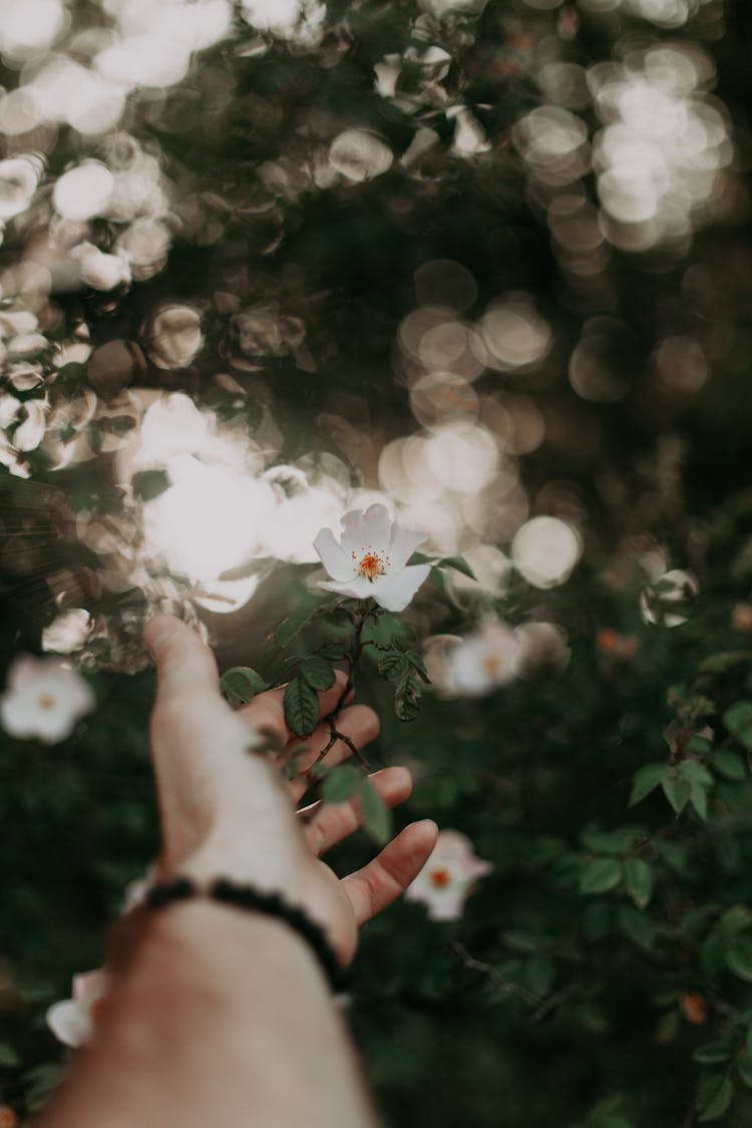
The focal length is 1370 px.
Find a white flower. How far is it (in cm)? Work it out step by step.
Position in the image: (372, 558)
Opposite edges: (322, 529), (418, 587)
Size in pixels = sqrt((418 - 322)^2 + (587 - 529)^2) = 112 px
Physical size: about 4.4 cm
Depth = focal length * physical size / size in pixels = 1370 * 4.4 / 112 = 53.8 cm
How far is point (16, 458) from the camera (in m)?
0.64
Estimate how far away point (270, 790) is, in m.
0.48
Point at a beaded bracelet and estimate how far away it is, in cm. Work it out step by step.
Position in the image: (259, 905)
Opposite edges: (152, 885), (349, 976)
Size in pixels = sqrt((349 - 152)^2 + (976 - 885)^2) = 217 px
Physical size: about 6.9 cm
Depth = focal length * physical size / size in pixels = 1370 * 6.9 / 217 = 43.6 cm
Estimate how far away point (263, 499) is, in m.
0.72
